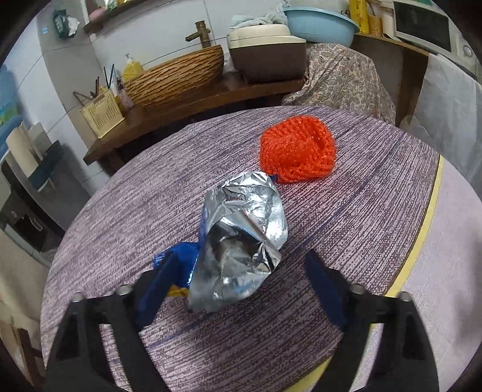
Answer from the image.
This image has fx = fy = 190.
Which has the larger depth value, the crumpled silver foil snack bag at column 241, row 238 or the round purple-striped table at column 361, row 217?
The round purple-striped table

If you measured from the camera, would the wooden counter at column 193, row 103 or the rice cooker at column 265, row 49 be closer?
The rice cooker

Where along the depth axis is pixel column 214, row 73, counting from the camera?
48.8 cm

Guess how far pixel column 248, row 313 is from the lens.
12.1 cm

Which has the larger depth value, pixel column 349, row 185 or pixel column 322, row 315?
Pixel column 349, row 185

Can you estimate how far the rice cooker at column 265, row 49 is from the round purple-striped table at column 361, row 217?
46.8 cm

